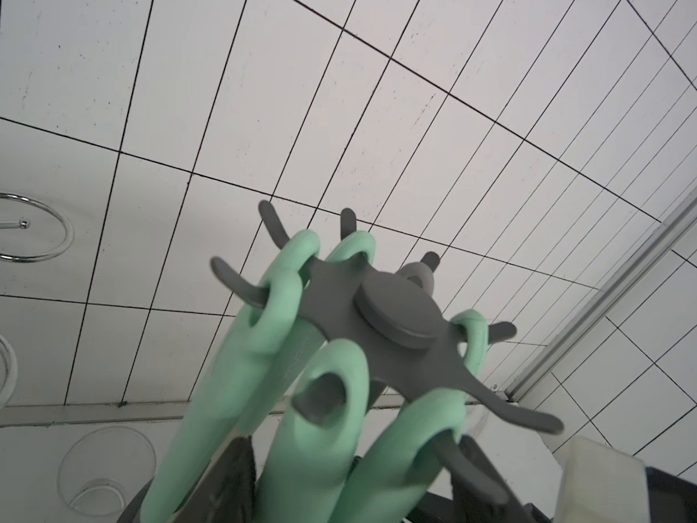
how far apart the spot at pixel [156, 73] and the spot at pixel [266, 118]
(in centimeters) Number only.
9.4
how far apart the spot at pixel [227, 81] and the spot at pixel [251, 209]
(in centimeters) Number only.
12.6
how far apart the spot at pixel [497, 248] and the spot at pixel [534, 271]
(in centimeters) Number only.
11.7
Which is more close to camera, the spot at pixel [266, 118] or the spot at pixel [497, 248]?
spot at pixel [266, 118]
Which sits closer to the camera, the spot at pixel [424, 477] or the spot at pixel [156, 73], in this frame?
spot at pixel [424, 477]
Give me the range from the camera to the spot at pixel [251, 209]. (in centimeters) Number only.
39.8
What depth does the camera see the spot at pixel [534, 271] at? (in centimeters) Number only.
62.8
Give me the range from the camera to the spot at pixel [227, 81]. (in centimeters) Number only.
31.3
